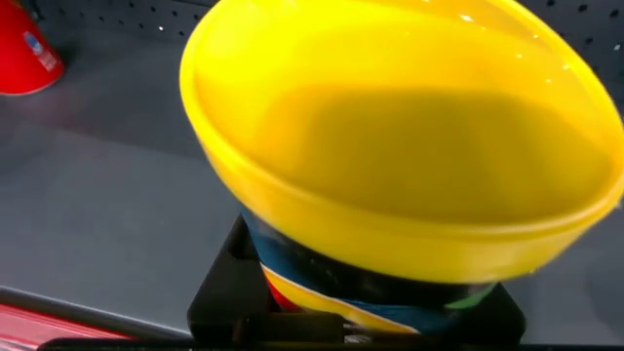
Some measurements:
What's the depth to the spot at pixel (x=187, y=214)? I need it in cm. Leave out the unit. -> 25.7
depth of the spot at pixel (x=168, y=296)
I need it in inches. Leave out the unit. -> 8.6
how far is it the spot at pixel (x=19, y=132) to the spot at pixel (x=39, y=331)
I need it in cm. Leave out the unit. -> 18.3
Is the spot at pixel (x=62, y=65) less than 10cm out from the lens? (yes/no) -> no
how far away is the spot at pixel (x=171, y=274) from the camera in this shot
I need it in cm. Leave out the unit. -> 22.9
